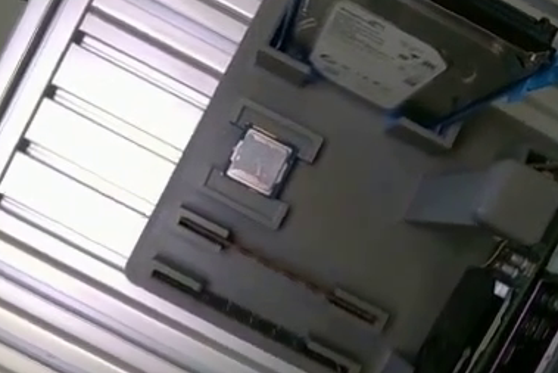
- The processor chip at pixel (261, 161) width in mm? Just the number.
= 35
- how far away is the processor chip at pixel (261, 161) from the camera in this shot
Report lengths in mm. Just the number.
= 360
